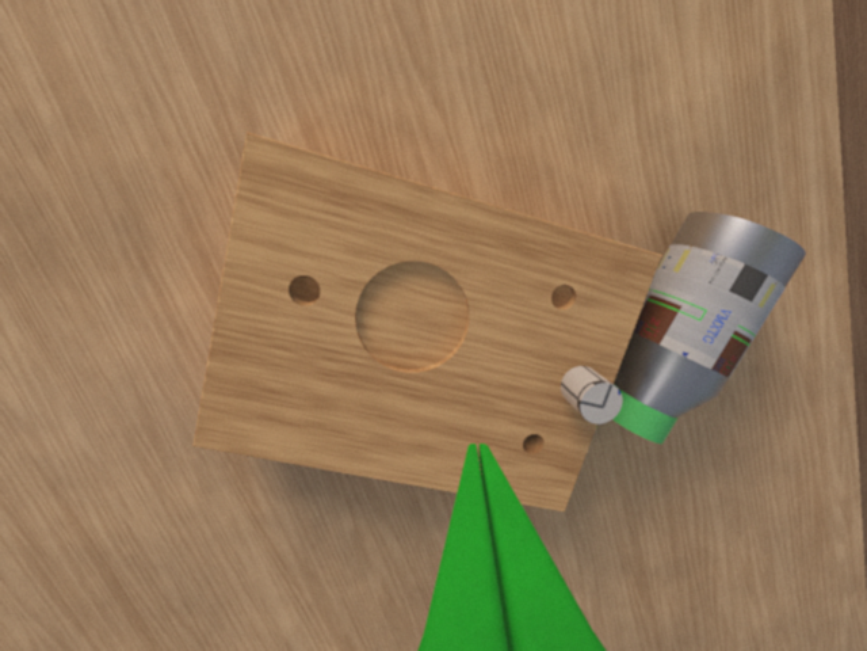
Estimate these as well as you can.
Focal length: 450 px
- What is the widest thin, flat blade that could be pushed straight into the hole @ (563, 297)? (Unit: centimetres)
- 1.0 cm
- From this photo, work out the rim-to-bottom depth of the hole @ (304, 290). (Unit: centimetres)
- 0.7 cm
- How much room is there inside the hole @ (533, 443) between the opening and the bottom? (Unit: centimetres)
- 1.0 cm
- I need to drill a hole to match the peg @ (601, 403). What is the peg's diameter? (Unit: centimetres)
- 1.6 cm
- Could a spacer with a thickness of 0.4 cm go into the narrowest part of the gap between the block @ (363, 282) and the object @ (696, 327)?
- yes
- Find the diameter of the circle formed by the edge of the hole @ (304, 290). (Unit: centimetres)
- 1.1 cm
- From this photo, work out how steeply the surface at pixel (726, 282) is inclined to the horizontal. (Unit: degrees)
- 30°
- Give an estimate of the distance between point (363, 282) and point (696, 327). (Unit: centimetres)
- 13.1 cm
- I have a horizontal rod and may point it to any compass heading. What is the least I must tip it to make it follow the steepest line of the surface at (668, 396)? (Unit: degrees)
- 33°
